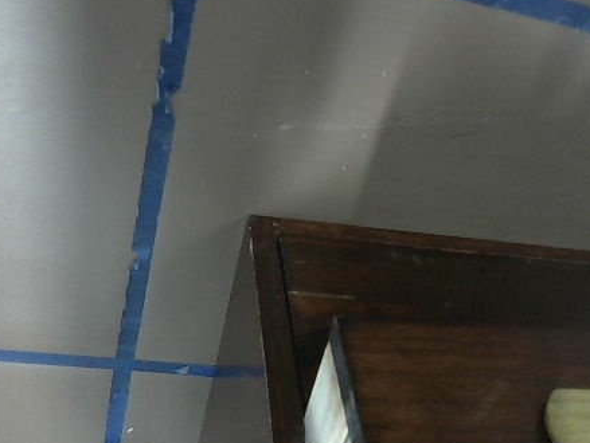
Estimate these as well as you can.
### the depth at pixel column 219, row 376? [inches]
13.3in

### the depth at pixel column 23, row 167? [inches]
10.7in

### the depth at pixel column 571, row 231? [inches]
13.0in

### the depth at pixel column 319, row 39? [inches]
9.9in

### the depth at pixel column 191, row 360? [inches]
14.1in

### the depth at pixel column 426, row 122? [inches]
11.0in

